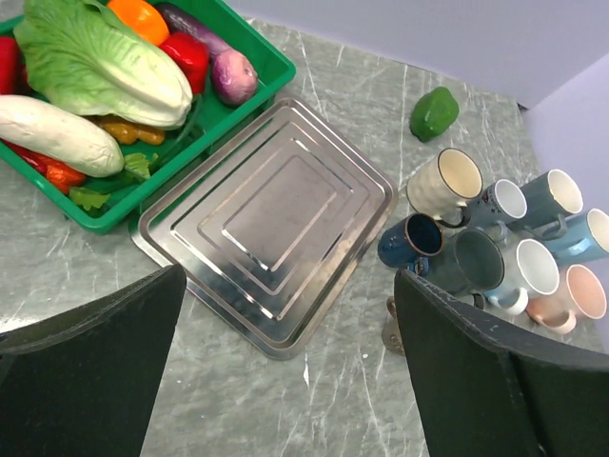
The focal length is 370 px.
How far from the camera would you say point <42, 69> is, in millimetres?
Approximately 390 millimetres

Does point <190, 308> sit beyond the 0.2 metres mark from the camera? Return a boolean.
True

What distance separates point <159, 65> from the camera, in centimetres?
Approximately 41.0 centimetres

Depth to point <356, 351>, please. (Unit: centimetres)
Approximately 48.9 centimetres

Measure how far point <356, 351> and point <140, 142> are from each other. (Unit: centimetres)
Approximately 39.2 centimetres

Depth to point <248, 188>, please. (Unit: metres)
Approximately 0.517 metres

